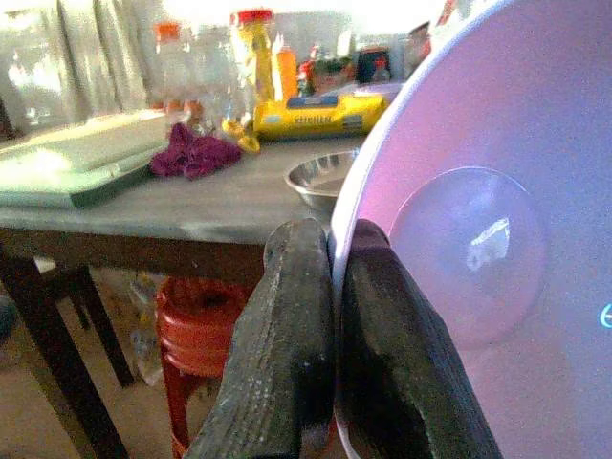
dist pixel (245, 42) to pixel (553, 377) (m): 0.924
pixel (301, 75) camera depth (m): 0.833
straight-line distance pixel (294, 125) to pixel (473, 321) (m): 0.563
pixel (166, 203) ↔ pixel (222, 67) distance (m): 0.622
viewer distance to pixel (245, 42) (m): 0.897
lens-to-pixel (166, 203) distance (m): 0.468
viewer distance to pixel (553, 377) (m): 0.142
